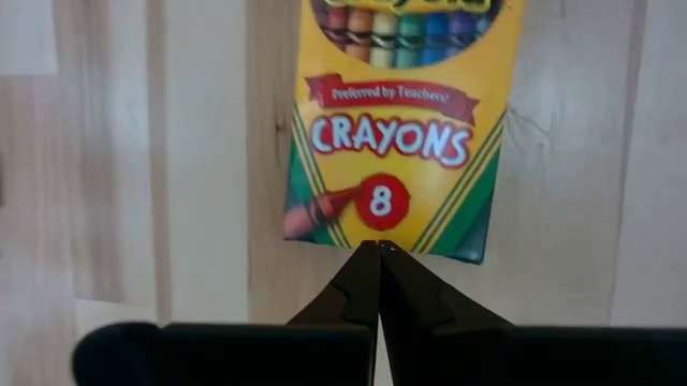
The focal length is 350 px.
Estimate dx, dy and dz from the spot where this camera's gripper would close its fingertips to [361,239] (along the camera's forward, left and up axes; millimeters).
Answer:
(6, 5, 4)

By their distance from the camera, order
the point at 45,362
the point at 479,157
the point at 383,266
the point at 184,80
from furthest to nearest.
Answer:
the point at 45,362, the point at 184,80, the point at 479,157, the point at 383,266

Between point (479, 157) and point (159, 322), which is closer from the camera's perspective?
point (479, 157)

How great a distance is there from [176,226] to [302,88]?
82 millimetres

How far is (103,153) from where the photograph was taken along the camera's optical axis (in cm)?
15.1

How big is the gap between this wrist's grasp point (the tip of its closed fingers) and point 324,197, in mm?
26

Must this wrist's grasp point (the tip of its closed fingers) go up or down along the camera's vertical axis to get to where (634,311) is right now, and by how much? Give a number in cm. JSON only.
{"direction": "down", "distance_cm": 2.1}

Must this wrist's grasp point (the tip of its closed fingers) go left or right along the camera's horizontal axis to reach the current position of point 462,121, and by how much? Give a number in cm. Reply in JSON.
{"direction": "right", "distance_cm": 2.6}

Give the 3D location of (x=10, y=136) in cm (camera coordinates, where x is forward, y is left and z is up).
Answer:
(15.9, 15.4, 2.7)

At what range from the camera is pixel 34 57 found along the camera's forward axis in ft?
0.499

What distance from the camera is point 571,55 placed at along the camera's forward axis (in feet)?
0.369

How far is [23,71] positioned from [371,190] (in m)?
0.167

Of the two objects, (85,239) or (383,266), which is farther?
(85,239)

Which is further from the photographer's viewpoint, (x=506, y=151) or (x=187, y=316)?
(x=187, y=316)

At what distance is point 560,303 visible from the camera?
0.122 m

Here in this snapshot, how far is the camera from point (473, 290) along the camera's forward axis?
0.127 meters

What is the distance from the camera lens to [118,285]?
157mm

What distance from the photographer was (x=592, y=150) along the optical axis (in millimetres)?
114

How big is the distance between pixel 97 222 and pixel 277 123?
97 millimetres

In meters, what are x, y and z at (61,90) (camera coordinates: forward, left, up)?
(0.151, 0.124, 0.046)

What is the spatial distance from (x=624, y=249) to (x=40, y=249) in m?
0.243

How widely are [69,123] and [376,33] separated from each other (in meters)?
0.140

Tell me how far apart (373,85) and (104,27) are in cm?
12.0

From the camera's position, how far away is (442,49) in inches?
4.18

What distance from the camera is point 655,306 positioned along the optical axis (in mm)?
116

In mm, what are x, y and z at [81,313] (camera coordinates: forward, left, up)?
(163, 124, -56)

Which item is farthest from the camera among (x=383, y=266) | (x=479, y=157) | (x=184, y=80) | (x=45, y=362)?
(x=45, y=362)
